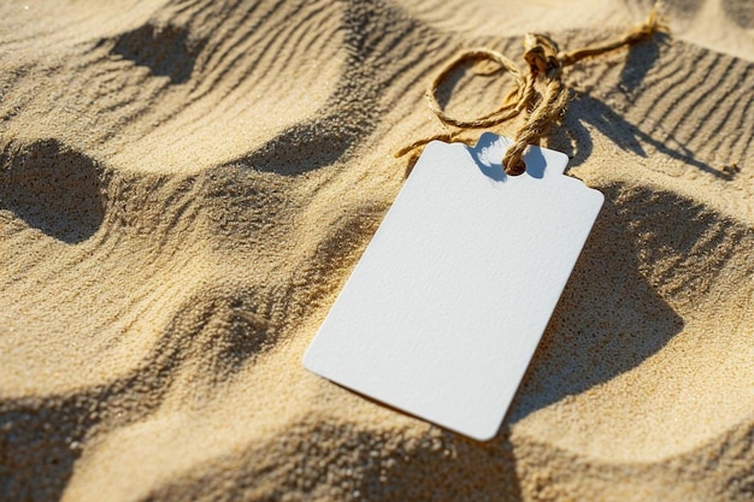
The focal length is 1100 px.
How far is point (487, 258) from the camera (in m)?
0.28
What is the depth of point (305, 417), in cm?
26.2
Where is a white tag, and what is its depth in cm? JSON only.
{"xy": [458, 284], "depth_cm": 28.0}
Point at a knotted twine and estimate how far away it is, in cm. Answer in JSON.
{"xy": [528, 87], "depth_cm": 31.8}
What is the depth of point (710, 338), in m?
0.29
